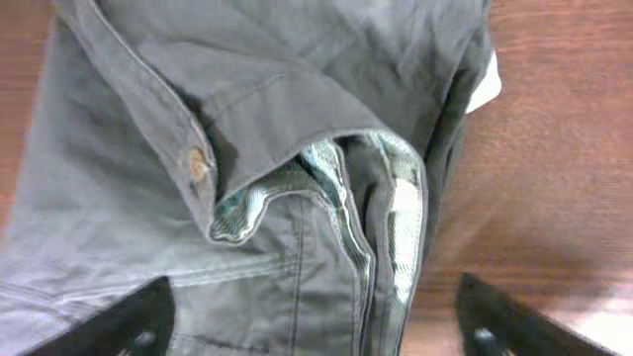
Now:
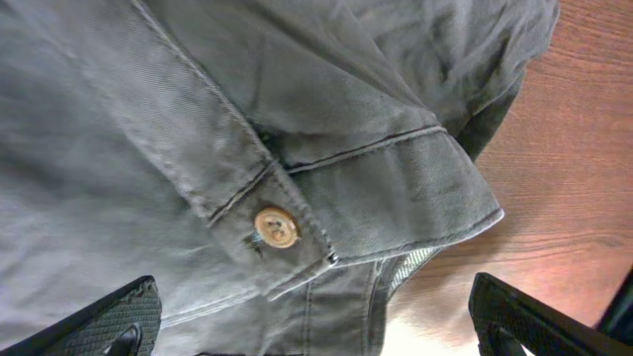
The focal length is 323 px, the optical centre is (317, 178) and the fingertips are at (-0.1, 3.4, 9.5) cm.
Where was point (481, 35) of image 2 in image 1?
[407, 32]
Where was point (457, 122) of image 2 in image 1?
[431, 113]
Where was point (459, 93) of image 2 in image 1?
[420, 86]
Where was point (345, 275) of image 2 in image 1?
[326, 268]
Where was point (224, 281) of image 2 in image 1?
[204, 251]
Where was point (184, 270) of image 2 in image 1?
[175, 237]
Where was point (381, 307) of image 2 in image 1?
[381, 319]
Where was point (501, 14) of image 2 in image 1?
[415, 10]
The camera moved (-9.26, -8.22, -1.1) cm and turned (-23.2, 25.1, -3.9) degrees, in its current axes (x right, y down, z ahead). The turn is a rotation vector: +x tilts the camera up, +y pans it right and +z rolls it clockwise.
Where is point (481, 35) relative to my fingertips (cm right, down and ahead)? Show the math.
Same point in image 1: (407, 32)
Lens distortion: small
With the camera's turn undone = (407, 32) rotated by (23.2, -25.1, 3.9) degrees = (284, -160)
Parallax in x = 284 - 481 = -197 px
Pixels from centre = 284 - 317 = -33 px
Depth = (focal length · move right - pixels from centre · move ahead) / parallax = (323 · (-9.26) - (-33) · (-1.1)) / (-197) = (-2990.98 - 36.3) / (-197) = -3027.28 / (-197) = 15.4 cm
Right of the camera = (x - centre x) · depth / focal length = (481 - 317) · 15.4 / 323 = 7.8 cm
Down from the camera = (y - centre y) · depth / focal length = (35 - 178) · 15.4 / 323 = -6.8 cm
Offset = (right, down, depth) - fingertips = (7.8, -6.8, 15.4) - (-0.1, 3.4, 9.5) = (7.9, -10.2, 5.9) cm
Is that point where the fingertips would close? no
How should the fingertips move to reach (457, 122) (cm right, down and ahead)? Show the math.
Same point in image 1: (431, 113)
Lens distortion: small
With the camera's turn undone = (431, 113) rotated by (23.2, -25.1, 3.9) degrees = (299, -32)
Parallax in x = 299 - 457 = -158 px
Pixels from centre = 299 - 317 = -18 px
Depth = (focal length · move right - pixels from centre · move ahead) / parallax = (323 · (-9.26) - (-18) · (-1.1)) / (-158) = (-2990.98 - 19.8) / (-158) = -3010.78 / (-158) = 19.1 cm
Right of the camera ≈ 8.4 cm
Down from the camera ≈ -3.4 cm
Offset = (right, down, depth) - fingertips = (8.4, -3.4, 19.1) - (-0.1, 3.4, 9.5) = (8.5, -6.8, 9.6) cm
Is that point where the fingertips would close? no
